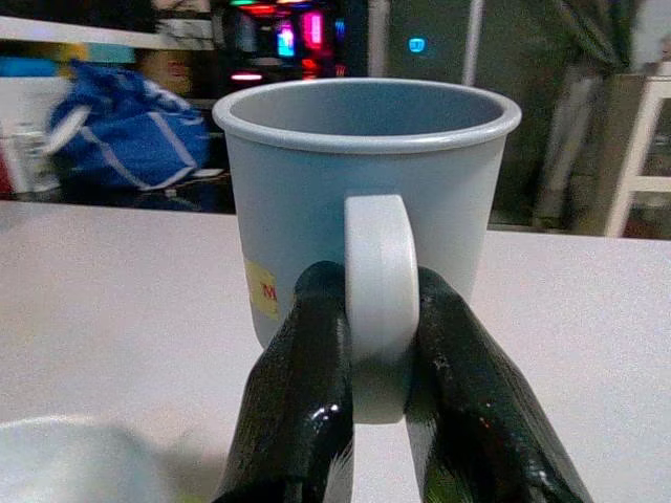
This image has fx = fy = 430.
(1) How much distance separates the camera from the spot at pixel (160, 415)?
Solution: 28.6 centimetres
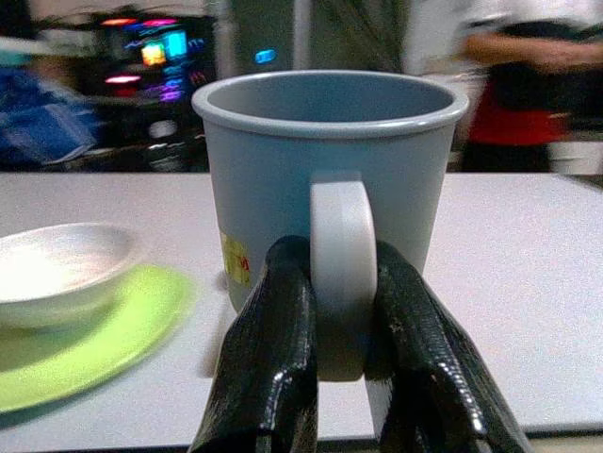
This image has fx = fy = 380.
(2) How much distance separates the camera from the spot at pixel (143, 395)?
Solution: 27.7 centimetres
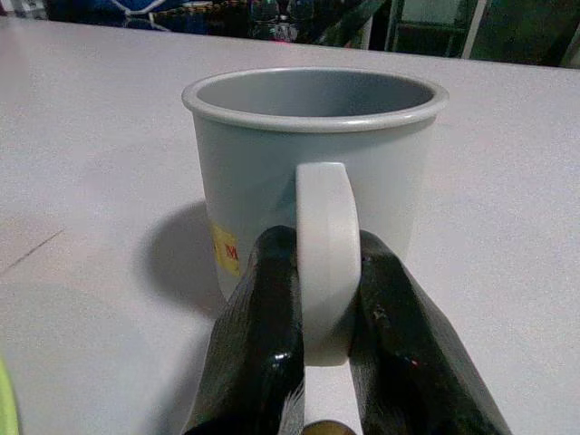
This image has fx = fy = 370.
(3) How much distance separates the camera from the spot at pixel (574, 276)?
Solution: 16.0 centimetres
